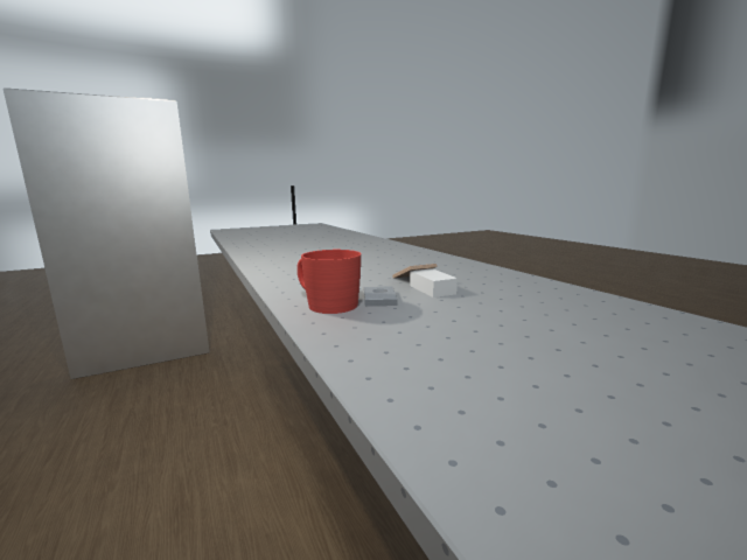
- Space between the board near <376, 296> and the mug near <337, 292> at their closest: 0.4 inches
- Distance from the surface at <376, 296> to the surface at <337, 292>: 2.9 inches
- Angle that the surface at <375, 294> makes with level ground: 3 degrees
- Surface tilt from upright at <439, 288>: 0 degrees
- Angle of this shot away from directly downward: 76 degrees
